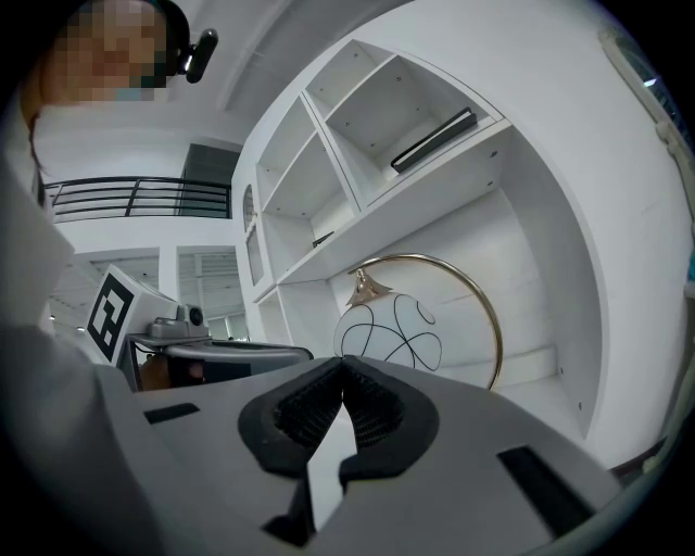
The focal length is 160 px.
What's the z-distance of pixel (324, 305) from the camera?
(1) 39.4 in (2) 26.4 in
2
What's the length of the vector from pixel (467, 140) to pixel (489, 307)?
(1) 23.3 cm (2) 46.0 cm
1
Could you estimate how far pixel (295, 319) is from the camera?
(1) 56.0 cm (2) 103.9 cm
1
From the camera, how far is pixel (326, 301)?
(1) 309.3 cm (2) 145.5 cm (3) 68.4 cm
3
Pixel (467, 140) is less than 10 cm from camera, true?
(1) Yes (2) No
2
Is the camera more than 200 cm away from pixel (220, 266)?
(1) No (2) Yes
2
